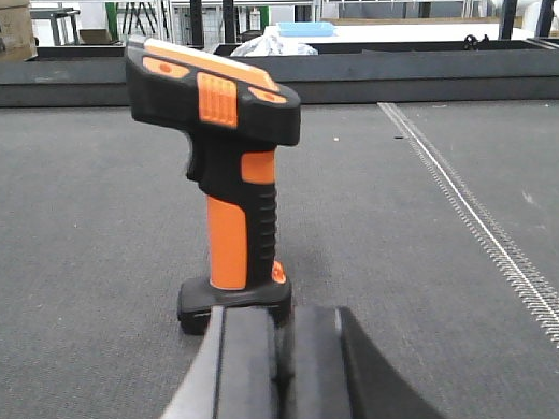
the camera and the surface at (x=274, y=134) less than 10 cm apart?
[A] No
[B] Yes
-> A
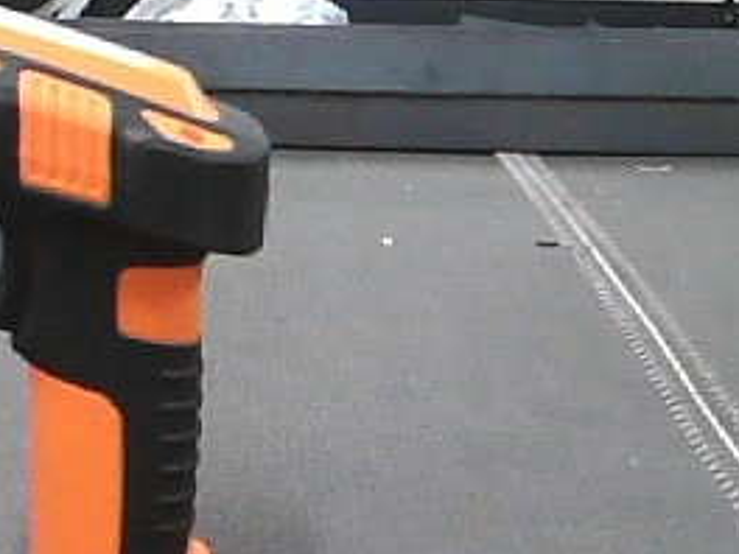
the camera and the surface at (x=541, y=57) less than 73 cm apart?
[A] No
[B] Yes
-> A
